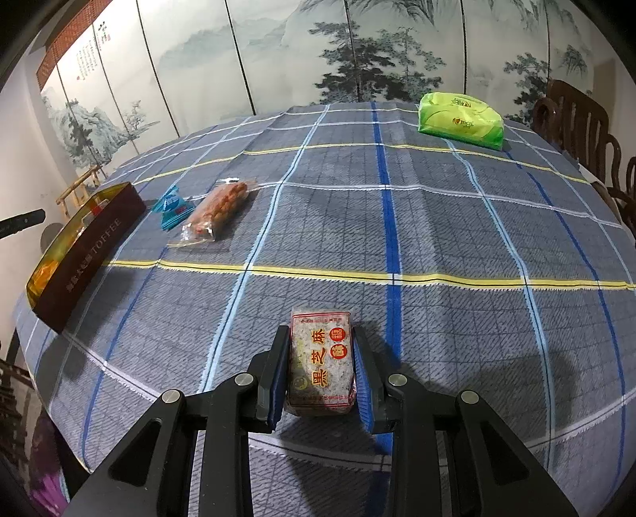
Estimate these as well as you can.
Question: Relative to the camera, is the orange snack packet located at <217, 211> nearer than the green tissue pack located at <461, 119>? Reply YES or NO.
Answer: YES

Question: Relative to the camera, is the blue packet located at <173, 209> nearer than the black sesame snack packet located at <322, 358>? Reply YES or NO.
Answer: NO

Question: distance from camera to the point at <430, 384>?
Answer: Around 4.1in.

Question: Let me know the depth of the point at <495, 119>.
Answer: Maybe 9.3in.

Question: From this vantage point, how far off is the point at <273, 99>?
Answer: I'd say 35.3in.

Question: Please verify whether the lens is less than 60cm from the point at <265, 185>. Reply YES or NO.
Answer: YES

